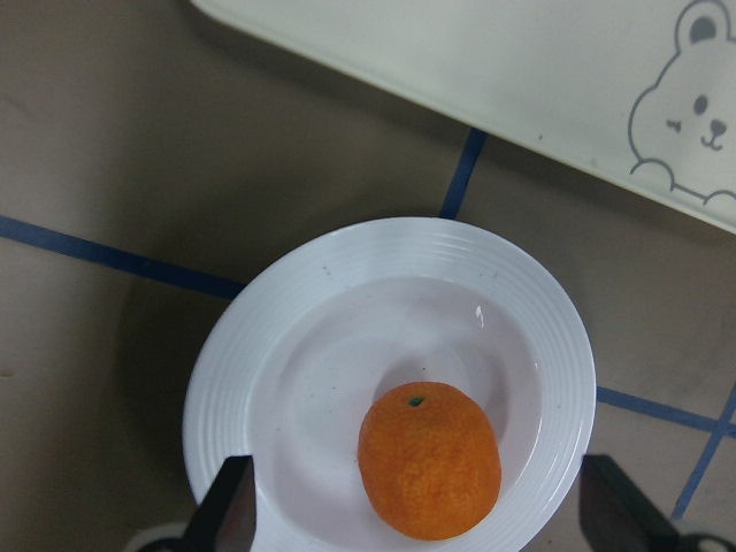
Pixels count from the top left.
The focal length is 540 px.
- Measured from the camera, is the spot at pixel (675, 343) farther than the spot at pixel (71, 292)?
- Yep
- By how much does the camera's distance to the spot at pixel (144, 331) exceed its distance to the spot at pixel (650, 506)?
- 12.9 cm
- How far does the spot at pixel (656, 523) lie from the point of view of this shot?
- 11.2 cm
- Where along the depth axis is the spot at pixel (73, 476), counting from the camera?
- 25.6 cm
- How far does the spot at pixel (561, 129) lie from the point of view of this shot?
- 26.5 cm
